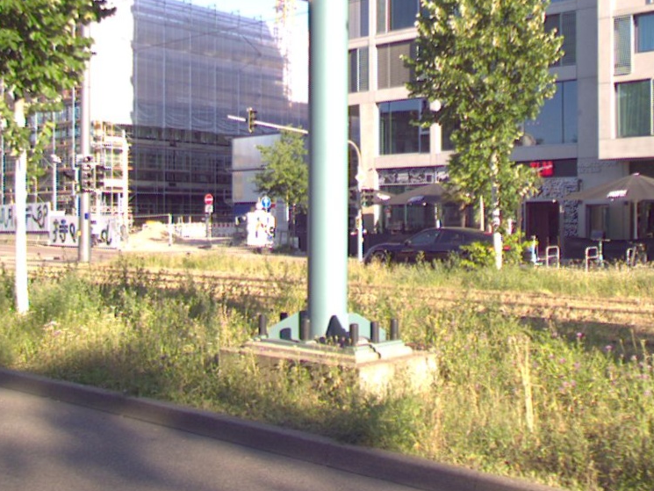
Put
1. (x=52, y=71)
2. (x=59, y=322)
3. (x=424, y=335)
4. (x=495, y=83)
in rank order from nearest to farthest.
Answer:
(x=424, y=335) → (x=59, y=322) → (x=52, y=71) → (x=495, y=83)

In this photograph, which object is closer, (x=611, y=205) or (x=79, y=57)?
(x=79, y=57)

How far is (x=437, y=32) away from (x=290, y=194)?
11.9m

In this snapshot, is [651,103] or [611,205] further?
[611,205]

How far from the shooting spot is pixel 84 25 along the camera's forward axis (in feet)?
36.5

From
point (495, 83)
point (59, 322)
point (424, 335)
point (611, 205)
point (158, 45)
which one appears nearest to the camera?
point (424, 335)

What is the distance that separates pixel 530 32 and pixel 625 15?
22167 mm

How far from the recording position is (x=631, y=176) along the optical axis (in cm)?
3662

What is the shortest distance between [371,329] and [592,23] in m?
37.7

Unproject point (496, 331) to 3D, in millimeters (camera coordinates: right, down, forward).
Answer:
(1490, 734, 7795)

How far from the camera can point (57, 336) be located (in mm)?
8368

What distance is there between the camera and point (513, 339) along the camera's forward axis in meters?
7.59

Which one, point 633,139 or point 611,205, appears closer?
point 633,139

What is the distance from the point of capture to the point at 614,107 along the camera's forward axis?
3854cm

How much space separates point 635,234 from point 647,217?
94 centimetres

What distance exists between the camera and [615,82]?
125 ft

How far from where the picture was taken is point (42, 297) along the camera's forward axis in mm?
10836

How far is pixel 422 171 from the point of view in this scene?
47.6 m

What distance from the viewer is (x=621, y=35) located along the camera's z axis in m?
38.0

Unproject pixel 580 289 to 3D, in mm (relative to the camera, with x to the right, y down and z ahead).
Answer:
(4546, 752, 15830)

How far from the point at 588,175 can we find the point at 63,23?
115 ft

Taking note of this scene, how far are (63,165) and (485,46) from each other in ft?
217

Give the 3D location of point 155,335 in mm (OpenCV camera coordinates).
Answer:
(-1760, 896, 9040)
